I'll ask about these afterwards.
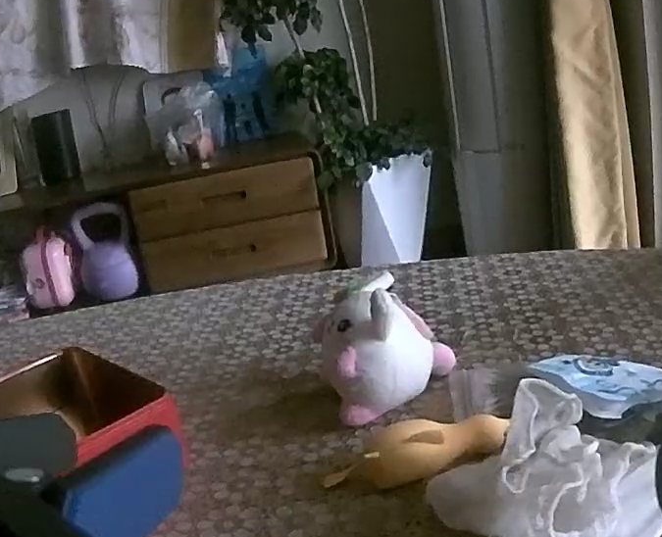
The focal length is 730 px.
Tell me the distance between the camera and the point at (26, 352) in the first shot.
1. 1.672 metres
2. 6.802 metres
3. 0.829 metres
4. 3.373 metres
3.
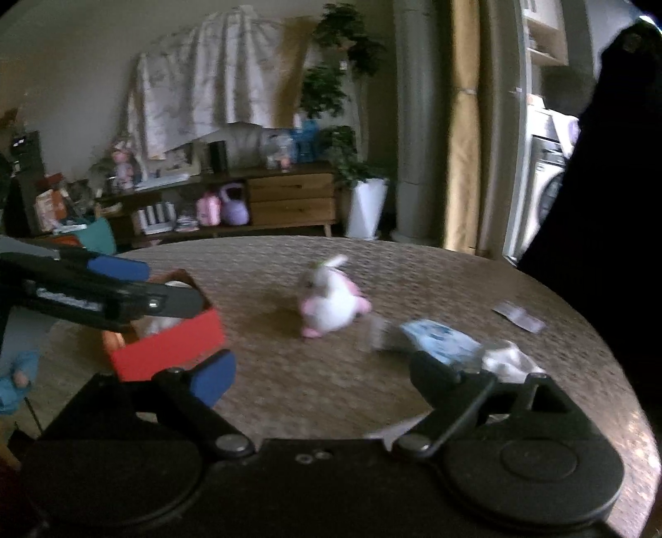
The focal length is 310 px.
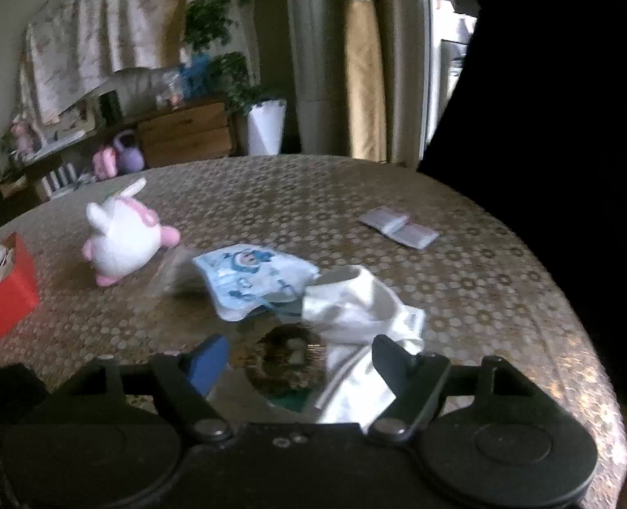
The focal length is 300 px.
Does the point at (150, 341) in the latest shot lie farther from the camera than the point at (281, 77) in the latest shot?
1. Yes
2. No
2.
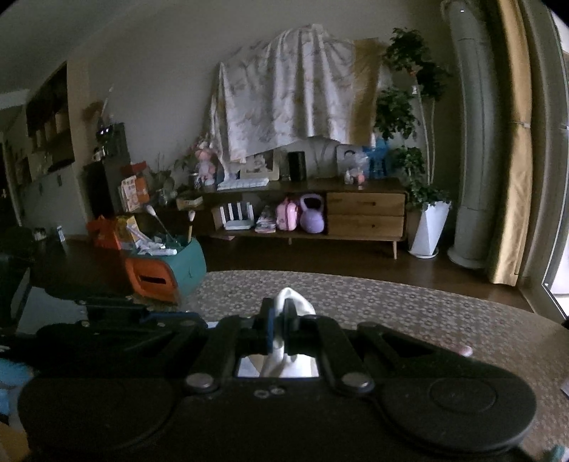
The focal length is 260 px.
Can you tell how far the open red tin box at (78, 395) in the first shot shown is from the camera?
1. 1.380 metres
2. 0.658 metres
2.
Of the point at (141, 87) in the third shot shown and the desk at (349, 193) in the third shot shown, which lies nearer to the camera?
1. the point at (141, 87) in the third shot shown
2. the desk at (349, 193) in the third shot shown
2.
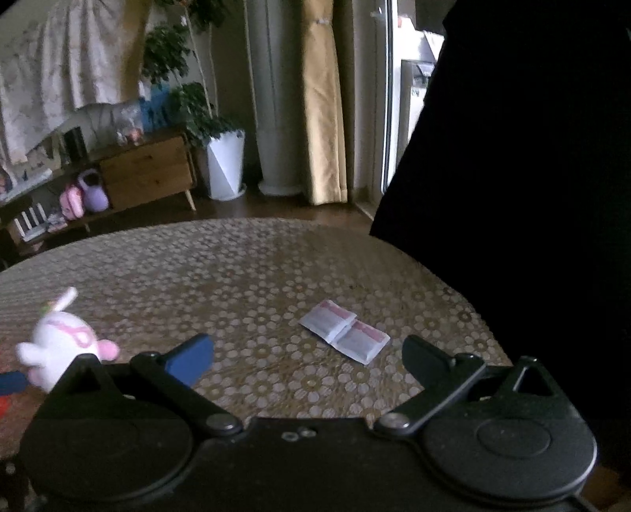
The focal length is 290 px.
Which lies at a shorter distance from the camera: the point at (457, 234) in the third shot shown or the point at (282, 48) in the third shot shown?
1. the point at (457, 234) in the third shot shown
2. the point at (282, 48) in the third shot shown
1.
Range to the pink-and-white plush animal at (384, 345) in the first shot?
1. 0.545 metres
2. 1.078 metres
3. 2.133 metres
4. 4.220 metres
1.
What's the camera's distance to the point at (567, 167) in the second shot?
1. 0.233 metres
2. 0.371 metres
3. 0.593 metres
3.
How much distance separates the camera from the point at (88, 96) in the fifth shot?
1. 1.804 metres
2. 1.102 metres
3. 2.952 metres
2.
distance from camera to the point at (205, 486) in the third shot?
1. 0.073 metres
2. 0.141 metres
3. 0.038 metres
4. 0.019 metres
3.
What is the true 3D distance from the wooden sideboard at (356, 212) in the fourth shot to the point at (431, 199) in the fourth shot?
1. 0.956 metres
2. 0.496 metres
2.
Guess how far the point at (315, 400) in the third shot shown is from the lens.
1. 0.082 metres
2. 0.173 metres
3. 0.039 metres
2.
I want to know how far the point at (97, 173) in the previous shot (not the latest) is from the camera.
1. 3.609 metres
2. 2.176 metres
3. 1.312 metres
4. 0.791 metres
2.
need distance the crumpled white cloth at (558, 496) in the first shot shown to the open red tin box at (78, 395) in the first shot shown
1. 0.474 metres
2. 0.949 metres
1.
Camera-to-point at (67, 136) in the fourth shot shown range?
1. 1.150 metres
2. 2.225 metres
2.
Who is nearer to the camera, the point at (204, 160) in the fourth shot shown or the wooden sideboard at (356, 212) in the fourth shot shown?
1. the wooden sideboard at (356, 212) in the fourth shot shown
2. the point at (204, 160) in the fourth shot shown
1.
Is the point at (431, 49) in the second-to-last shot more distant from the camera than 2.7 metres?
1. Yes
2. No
2.
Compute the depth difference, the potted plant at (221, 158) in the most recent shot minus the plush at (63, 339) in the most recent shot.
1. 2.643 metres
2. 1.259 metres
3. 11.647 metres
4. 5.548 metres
2.
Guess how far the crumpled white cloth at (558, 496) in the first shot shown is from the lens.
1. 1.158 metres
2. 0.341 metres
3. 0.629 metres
2.
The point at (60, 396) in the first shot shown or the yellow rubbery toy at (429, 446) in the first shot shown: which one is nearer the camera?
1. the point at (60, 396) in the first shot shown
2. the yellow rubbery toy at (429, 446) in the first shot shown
2.
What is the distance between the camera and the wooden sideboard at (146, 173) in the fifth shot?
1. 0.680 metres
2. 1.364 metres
2.
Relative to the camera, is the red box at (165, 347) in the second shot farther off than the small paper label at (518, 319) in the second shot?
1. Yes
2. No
2.
